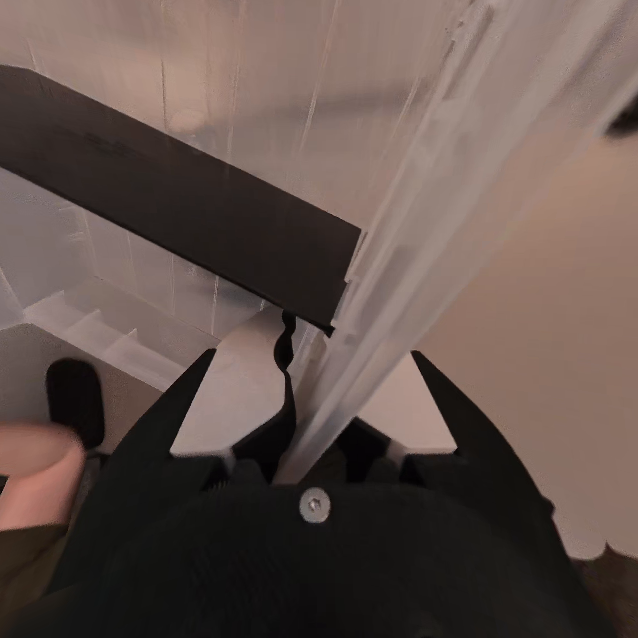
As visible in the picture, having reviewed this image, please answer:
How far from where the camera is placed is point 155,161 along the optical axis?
10.0cm

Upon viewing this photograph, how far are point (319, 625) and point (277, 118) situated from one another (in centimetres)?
13.9

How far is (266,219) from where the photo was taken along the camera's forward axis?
0.322ft

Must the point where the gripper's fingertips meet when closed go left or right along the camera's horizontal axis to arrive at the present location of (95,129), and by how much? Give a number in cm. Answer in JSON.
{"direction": "left", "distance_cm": 8.4}

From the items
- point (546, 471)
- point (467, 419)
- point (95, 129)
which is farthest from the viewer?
point (546, 471)

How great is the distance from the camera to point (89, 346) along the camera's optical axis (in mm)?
187

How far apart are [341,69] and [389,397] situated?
0.353 ft

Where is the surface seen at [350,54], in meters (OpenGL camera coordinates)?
(0.010, 0.086, -0.087)

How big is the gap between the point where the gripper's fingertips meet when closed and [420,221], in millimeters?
100

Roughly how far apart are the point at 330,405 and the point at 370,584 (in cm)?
3.3

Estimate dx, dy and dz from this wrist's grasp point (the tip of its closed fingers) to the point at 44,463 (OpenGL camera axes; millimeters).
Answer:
(-495, -269, -339)

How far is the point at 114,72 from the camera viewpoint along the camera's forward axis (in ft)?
0.36

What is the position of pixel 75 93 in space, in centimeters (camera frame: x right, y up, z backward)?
(-10.8, 10.0, -11.8)

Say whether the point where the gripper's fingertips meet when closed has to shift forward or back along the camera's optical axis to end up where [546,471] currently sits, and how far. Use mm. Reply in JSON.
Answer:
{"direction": "forward", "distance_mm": 207}

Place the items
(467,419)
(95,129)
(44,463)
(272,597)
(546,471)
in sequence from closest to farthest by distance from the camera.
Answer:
(272,597)
(467,419)
(95,129)
(546,471)
(44,463)

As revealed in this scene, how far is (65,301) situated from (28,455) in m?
0.51

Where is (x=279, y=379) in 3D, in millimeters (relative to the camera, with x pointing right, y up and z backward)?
(-12, -19, -83)

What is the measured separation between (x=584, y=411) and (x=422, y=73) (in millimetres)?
433

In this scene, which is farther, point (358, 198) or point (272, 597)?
point (358, 198)

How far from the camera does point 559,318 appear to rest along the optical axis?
32.6cm

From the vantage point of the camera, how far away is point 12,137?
0.268 feet

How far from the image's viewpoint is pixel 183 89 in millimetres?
108

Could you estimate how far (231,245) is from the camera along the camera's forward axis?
0.08 metres

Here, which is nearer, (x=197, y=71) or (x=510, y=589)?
(x=510, y=589)

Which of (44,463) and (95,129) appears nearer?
(95,129)

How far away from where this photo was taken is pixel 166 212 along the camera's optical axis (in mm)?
81

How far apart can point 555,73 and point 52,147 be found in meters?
0.12
